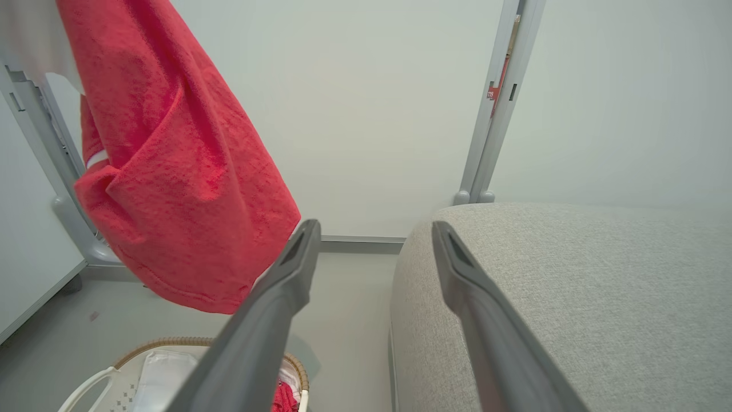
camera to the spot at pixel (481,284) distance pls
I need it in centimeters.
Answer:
7.6 cm
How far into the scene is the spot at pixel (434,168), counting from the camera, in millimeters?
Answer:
708 mm
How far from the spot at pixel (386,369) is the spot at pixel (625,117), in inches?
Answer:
31.1 in
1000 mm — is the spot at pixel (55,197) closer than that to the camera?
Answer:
yes
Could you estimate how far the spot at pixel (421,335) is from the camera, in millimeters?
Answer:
317 mm
